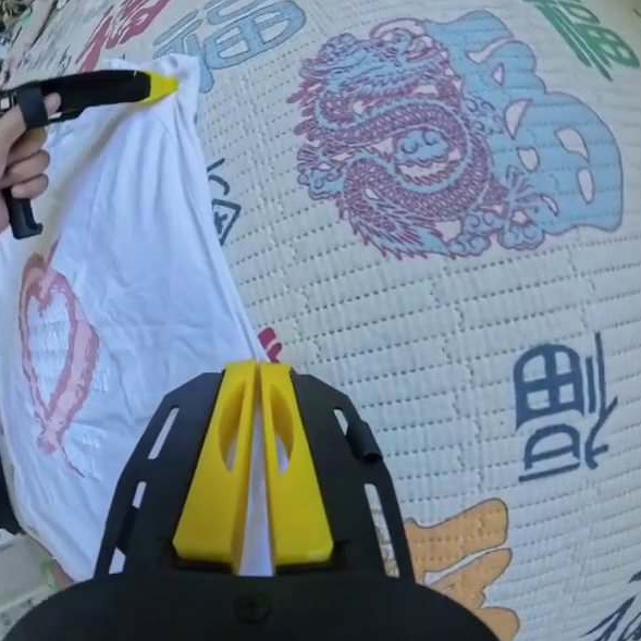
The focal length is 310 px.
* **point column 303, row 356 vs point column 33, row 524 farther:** Point column 33, row 524.
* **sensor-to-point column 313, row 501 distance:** 63mm.
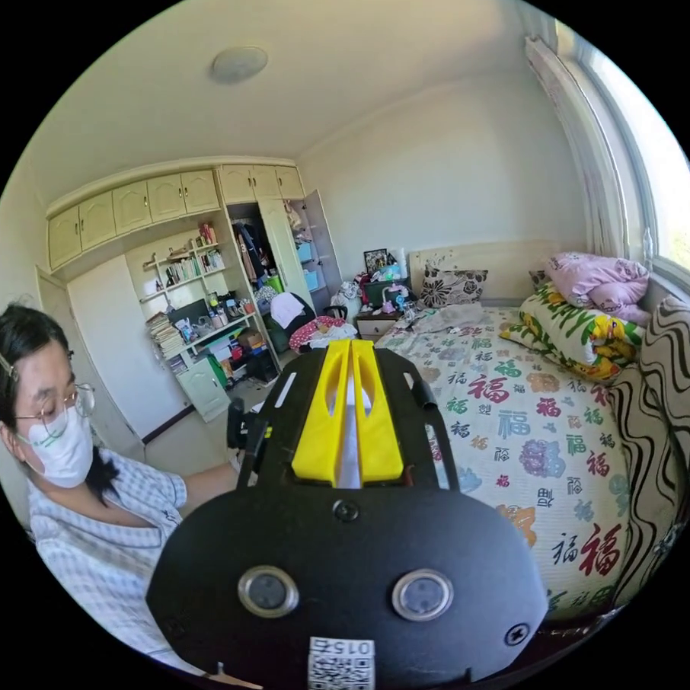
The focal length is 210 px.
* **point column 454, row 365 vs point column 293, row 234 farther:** Point column 293, row 234.
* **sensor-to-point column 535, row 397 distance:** 707mm.
